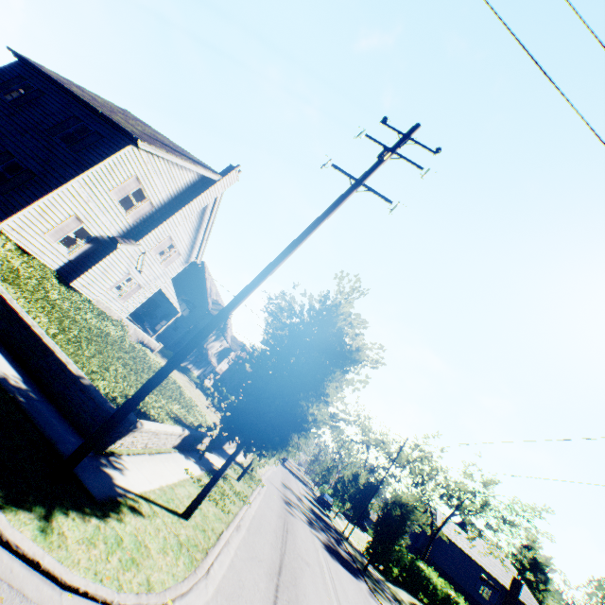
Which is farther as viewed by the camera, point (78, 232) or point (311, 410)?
point (78, 232)

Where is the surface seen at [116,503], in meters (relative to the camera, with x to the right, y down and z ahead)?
(-3.47, 3.75, 5.65)

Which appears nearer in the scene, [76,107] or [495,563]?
[76,107]

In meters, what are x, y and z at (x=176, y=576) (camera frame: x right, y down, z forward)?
(-2.17, 4.71, 5.20)

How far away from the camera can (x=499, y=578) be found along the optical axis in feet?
127

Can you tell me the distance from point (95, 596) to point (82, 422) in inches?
168

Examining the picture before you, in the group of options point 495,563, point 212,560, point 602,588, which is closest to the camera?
point 212,560

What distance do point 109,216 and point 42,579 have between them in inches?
641

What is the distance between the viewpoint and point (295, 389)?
776 cm

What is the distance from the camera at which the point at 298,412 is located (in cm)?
730

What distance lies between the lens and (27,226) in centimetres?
1316

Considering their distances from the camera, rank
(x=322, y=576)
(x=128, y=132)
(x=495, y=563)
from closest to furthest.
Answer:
(x=322, y=576)
(x=128, y=132)
(x=495, y=563)

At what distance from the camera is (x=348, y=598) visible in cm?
1280

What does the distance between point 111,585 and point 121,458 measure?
3801 millimetres

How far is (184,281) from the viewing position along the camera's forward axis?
3966 cm

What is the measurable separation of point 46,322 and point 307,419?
10886 millimetres

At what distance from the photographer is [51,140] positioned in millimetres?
14508

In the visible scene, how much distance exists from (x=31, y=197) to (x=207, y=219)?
10.5 meters

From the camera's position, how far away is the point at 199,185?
1969cm

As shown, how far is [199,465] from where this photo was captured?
12.1 meters

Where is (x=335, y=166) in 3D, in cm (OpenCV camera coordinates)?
(92, -381, 850)

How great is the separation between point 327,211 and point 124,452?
8.02 meters
